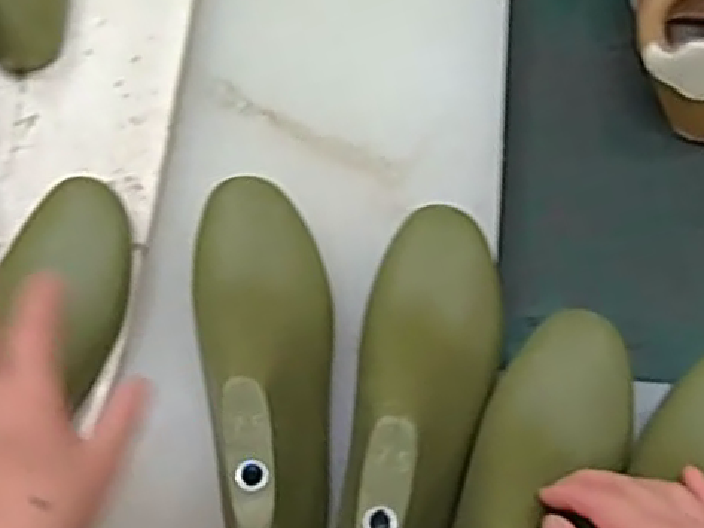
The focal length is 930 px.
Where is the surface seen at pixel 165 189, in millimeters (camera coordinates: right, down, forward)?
(-124, -48, 629)

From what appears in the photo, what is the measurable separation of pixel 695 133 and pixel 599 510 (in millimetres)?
371

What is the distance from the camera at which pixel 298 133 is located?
2.133ft

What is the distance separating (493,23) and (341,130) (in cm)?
14.1

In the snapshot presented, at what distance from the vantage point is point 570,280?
2.056 feet

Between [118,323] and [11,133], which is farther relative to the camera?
[11,133]

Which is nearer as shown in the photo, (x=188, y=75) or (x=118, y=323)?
(x=118, y=323)

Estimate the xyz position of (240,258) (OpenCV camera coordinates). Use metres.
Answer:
(-0.066, -0.003, 0.550)

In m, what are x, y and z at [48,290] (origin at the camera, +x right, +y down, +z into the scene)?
(-0.140, 0.013, 0.433)

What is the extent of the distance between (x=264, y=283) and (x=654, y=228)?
289 millimetres

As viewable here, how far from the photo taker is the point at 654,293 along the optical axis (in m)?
0.62

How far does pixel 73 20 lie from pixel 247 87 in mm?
148

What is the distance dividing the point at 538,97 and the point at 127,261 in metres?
0.32

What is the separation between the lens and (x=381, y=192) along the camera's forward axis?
0.62 meters

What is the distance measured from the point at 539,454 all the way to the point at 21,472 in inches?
9.84

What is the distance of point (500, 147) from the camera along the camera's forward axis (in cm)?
64.0

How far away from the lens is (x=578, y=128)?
693 millimetres

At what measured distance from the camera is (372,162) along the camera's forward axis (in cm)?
63.5

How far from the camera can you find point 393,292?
0.54m

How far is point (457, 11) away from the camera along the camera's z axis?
69.4 cm
